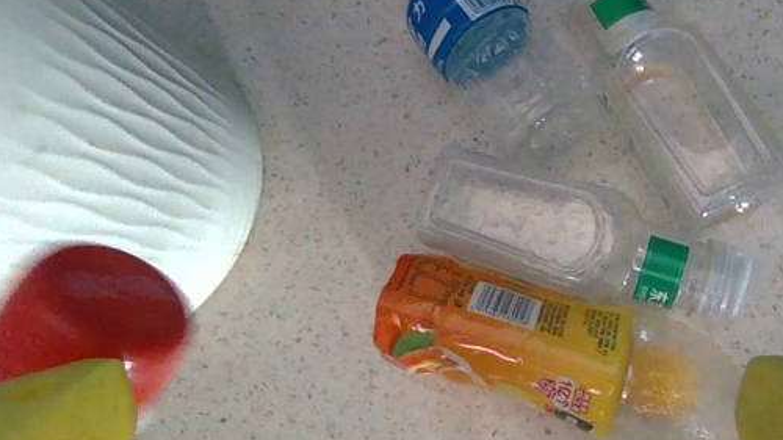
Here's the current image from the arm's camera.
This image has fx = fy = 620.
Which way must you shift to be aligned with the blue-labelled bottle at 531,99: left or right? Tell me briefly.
The answer is right.
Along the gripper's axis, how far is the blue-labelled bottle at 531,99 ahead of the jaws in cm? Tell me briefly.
29 centimeters in the pointing direction.
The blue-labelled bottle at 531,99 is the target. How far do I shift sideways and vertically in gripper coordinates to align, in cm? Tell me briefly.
It's 6 centimeters right and 6 centimeters down.
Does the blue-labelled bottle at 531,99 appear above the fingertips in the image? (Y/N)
Y.
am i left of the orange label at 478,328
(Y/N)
Y
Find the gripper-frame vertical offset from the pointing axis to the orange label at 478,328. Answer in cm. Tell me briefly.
It's 13 centimeters down in the gripper's frame.
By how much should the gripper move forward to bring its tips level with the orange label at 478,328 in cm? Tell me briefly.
Estimated 16 centimeters.
